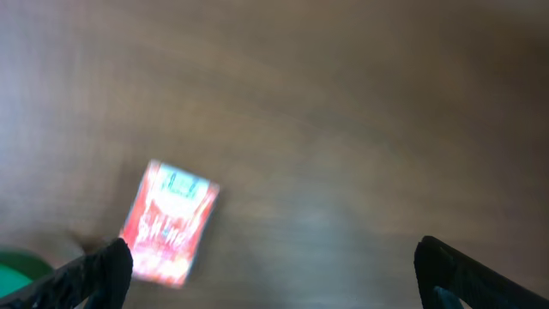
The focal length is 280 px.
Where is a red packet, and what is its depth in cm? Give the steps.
Position in the image: (170, 211)
Endpoints: (144, 279), (185, 171)
Size in the image = sqrt((185 - 144)^2 + (279 - 171)^2) = 116 px
True size: about 7.8 cm
Depth = focal length * true size / size in the image = 280 * 7.8 / 116 = 18.8 cm
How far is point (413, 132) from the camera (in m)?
0.359
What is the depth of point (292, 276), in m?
0.267
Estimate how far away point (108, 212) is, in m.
0.209
